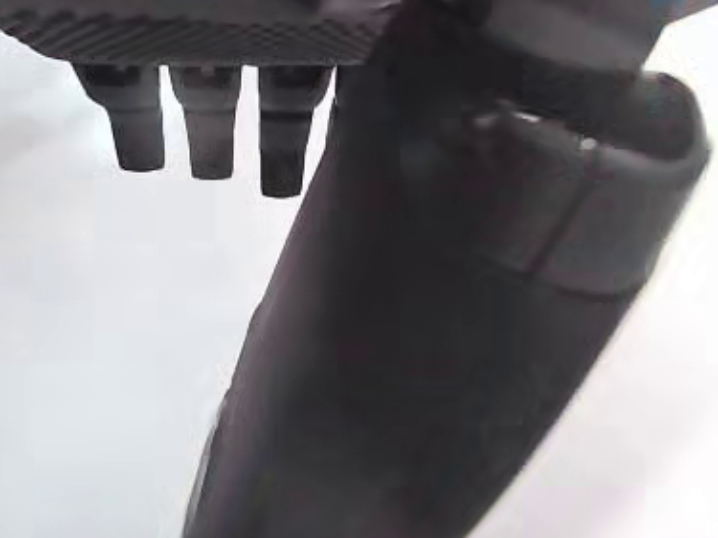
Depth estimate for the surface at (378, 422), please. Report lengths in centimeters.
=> About 7.1 centimeters.
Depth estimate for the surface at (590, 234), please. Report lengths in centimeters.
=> About 5.4 centimeters.
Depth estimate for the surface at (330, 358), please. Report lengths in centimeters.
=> About 6.8 centimeters.
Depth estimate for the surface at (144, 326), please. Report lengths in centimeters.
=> About 56.0 centimeters.
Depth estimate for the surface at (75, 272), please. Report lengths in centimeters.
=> About 56.7 centimeters.
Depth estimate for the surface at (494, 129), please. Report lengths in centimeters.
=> About 5.4 centimeters.
